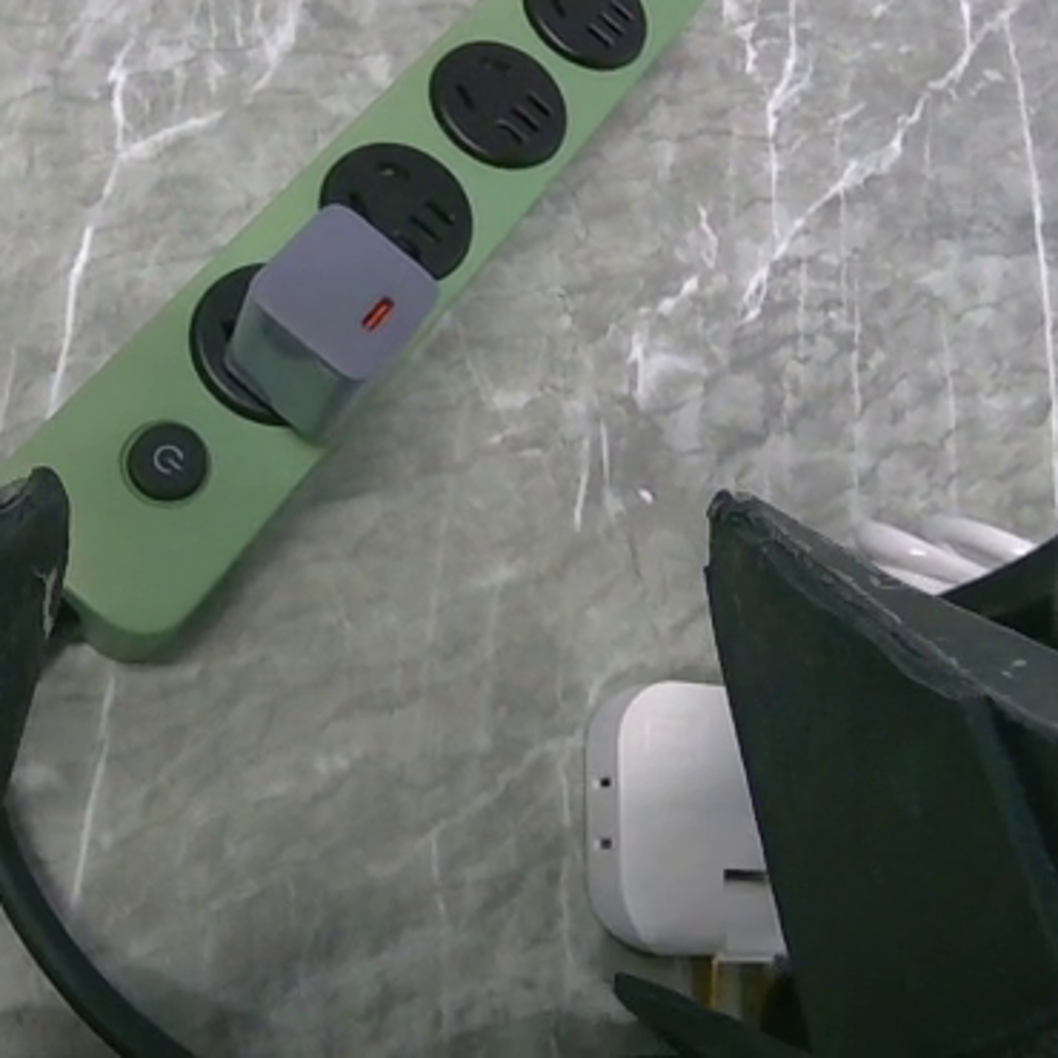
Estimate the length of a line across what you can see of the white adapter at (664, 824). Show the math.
Actual size ≈ 5.6 cm
Endpoints: (633, 689), (694, 956)
Apparent size = sqrt((694 - 633)^2 + (956 - 689)^2) = 274 px
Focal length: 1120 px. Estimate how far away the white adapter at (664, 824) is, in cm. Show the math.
Depth = focal length * actual size / apparent size = 1120 * 5.6 / 274 = 22.9 cm
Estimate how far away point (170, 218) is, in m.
0.272
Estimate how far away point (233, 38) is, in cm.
29.7
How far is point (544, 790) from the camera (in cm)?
25.2
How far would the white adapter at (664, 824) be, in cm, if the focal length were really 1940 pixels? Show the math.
Depth = focal length * actual size / apparent size = 1940 * 5.6 / 274 = 39.6 cm
